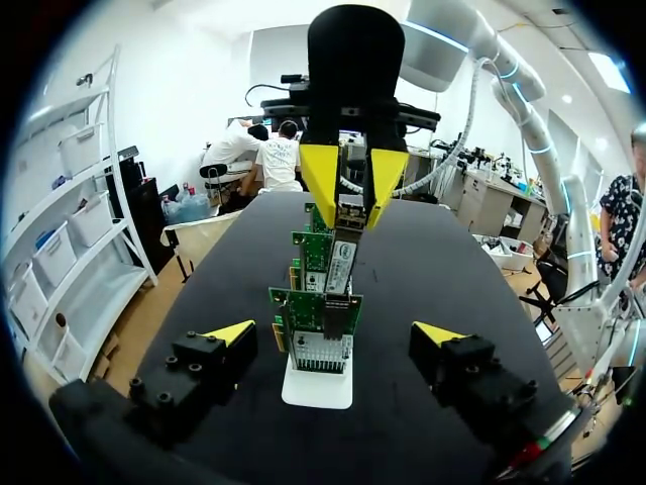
Input: Give an estimate of the distance between the surface at (270, 415) and the surface at (271, 324). Tell me briefly.
Output: Best guess: 13 centimetres.
Input: between the surface at (193, 204) and the surface at (329, 335) which is further from camera
Answer in a sentence.
Output: The surface at (193, 204) is further away.
Input: When you look at this photo, can you tell me which of the two, the surface at (411, 86) or the surface at (270, 415), is positioned farther away from the camera that took it? Tell me briefly.
Output: The surface at (411, 86), I'd say.
Input: Need depth of the surface at (271, 324) from the camera. Tell me briefly.
Output: 28 centimetres.
Input: quick check: the surface at (300, 408) or the surface at (460, 110) closer to cam? Answer in a sentence.
Output: The surface at (300, 408) is nearer.
Input: dist the surface at (460, 110) to the surface at (300, 408)? Answer in a sentence.
Output: My estimate is 344 centimetres.
Input: Compute the norm of the vector from the surface at (193, 204) to the surface at (411, 86). Tell me briefly.
Output: approx 302 centimetres
